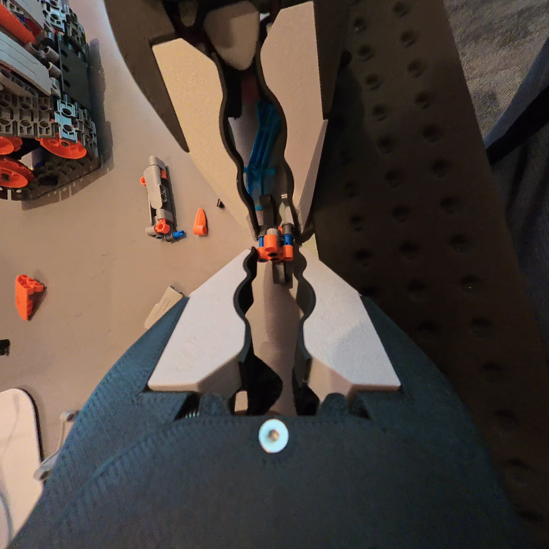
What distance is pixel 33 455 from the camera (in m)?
0.213

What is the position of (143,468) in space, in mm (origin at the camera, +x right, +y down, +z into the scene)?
(-25, 37, 45)

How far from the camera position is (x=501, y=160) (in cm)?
15.9

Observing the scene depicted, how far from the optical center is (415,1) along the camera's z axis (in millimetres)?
143

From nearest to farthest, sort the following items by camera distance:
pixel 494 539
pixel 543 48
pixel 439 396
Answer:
pixel 494 539
pixel 439 396
pixel 543 48

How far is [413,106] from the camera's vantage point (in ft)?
0.448

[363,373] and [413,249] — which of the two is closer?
[363,373]

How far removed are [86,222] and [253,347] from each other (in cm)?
20.5

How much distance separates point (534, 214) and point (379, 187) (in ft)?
0.304

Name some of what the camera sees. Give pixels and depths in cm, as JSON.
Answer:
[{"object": "orange wedge", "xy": [200, 225], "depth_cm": 18.5}, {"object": "dark dimpled panel", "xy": [419, 206], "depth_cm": 13.0}, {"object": "tracked model", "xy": [42, 130], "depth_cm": 18.8}, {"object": "grey-and-orange subassembly", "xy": [159, 200], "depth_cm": 18.8}, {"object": "table", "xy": [87, 266], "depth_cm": 22.2}]

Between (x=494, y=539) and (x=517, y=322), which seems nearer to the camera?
(x=494, y=539)

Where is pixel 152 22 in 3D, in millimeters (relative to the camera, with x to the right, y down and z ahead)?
(-49, -101, 94)

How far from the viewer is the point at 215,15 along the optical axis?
0.102 meters

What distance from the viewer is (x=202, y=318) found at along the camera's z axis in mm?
83

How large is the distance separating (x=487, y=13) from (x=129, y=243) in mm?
1429

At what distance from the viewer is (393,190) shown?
5.31 inches

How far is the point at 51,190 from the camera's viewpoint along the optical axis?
24.4 centimetres

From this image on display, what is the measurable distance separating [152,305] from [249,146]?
0.153m
